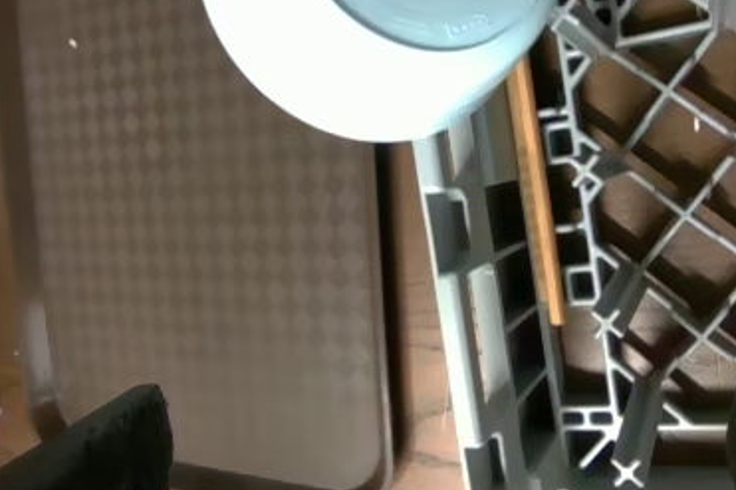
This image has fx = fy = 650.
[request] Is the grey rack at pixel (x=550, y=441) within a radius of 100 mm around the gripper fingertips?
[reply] no
